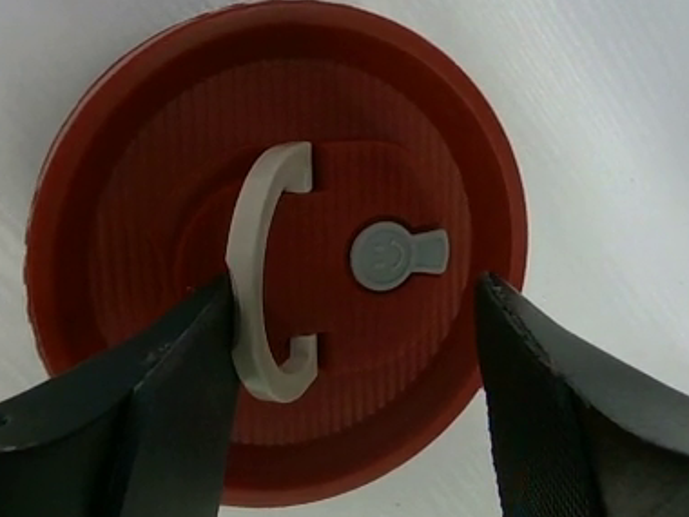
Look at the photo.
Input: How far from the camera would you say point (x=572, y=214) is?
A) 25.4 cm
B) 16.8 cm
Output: A
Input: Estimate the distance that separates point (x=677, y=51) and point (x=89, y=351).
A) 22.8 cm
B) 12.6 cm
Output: A
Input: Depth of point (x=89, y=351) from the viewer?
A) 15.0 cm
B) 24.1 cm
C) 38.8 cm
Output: A
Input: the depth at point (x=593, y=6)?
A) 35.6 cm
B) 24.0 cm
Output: B
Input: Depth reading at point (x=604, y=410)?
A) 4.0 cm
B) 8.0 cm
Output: B
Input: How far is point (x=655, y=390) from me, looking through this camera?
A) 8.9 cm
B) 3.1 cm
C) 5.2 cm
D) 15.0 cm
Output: A
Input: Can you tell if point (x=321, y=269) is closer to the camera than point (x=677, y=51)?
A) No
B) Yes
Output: B
